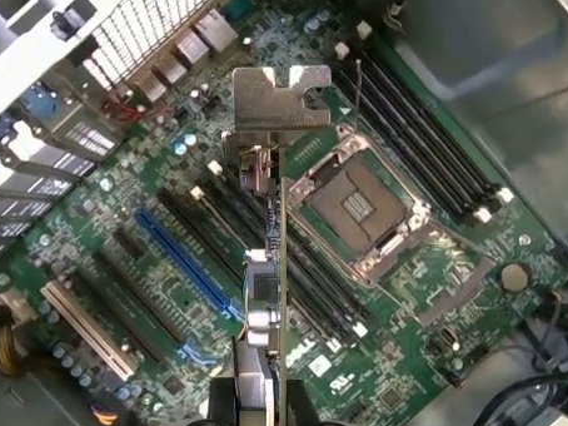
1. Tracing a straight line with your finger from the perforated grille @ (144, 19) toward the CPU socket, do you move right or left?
right
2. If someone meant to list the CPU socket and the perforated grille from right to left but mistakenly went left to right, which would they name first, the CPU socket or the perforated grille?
the perforated grille
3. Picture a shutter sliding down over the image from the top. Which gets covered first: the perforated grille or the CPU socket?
the perforated grille
